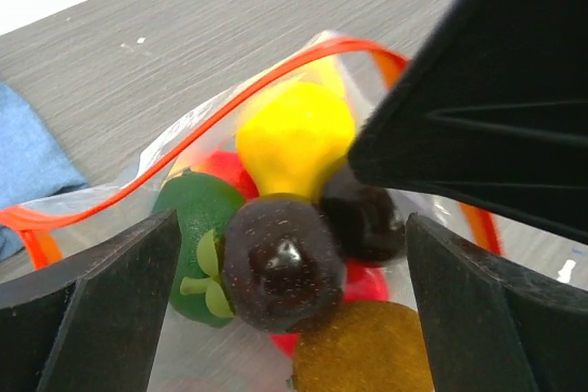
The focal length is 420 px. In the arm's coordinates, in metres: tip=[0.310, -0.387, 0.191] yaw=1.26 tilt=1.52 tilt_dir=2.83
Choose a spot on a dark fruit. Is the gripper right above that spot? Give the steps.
Dark fruit: pixel (367, 224)
Where the gripper would land: (290, 250)
Error right in the image ≈ 0.034 m
Error up in the image ≈ 0.018 m
Image right, in the arm's axes = (cos(yaw), sin(yaw)) = (cos(1.26), sin(1.26)) = (0.306, 0.952)
Image up, in the arm's axes = (-sin(yaw), cos(yaw)) = (-0.952, 0.306)
Move = error right · image right + error up · image up = 0.034 · (0.306, 0.952) + 0.018 · (-0.952, 0.306) = (-0.007, 0.038) m
Goal = tip + move = (0.310, -0.387) + (-0.007, 0.038) = (0.303, -0.349) m
Length of the move = √((-0.007)² + 0.038²) = 0.039 m
Lined up (within 0.02 m)? 0.039 ≥ 0.02, so no
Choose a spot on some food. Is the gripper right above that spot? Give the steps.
Food: pixel (284, 265)
Where the gripper would land: (290, 250)
Error right in the image ≈ -0.003 m
Error up in the image ≈ -0.005 m
Image right, in the arm's axes = (cos(yaw), sin(yaw)) = (cos(1.26), sin(1.26)) = (0.306, 0.952)
Image up, in the arm's axes = (-sin(yaw), cos(yaw)) = (-0.952, 0.306)
Move = error right · image right + error up · image up = -0.003 · (0.306, 0.952) + (-0.005) · (-0.952, 0.306) = (0.004, -0.004) m
Goal = tip + move = (0.310, -0.387) + (0.004, -0.004) = (0.314, -0.391) m
Length of the move = √(0.004² + (-0.004)²) = 0.006 m
Lined up (within 0.02 m)? 0.006 < 0.02, so yes
